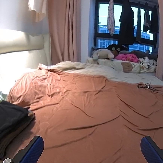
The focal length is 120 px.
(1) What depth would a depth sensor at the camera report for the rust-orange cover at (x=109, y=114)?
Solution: 62.6 centimeters
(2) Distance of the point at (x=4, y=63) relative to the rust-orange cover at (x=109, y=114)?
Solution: 102.6 centimeters
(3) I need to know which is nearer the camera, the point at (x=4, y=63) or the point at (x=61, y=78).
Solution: The point at (x=4, y=63)
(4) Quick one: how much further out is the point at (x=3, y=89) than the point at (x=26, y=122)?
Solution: 29.7 centimeters
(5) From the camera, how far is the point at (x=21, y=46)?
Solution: 121.5 centimeters
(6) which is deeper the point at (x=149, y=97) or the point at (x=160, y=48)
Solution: The point at (x=160, y=48)
